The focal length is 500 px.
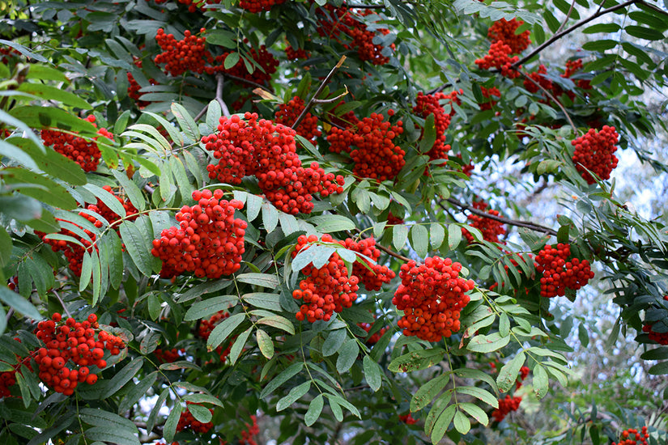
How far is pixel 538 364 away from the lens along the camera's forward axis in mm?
2127

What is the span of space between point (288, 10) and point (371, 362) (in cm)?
247

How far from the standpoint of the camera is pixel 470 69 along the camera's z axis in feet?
15.7

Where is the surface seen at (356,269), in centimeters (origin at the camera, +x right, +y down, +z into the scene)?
(10, 21, 229)

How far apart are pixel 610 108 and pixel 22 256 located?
4223mm

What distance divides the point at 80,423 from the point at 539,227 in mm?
2892

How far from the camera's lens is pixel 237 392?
10.3 feet

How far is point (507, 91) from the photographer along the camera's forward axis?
412cm

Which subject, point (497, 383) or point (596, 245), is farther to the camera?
point (596, 245)

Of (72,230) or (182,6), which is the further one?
(182,6)

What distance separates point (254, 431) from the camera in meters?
5.09

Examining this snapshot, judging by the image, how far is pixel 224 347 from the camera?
290 cm

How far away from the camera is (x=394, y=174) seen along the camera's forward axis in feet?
10.3

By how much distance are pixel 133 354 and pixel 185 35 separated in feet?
6.75

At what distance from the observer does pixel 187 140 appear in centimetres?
251

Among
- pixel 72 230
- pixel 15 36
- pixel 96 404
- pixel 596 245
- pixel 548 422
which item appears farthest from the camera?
pixel 548 422

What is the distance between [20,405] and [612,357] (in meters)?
8.93

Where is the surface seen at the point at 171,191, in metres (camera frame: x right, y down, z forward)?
(-0.74, -0.14, 2.27)

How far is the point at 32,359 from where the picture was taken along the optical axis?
201 centimetres

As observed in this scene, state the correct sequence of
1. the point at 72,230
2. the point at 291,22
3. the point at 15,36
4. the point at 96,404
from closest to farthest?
the point at 72,230 < the point at 96,404 < the point at 291,22 < the point at 15,36

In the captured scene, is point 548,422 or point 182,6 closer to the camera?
point 182,6

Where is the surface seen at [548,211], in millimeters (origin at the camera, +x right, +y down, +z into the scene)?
(4389, -224, 10219)

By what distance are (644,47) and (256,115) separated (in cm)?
313
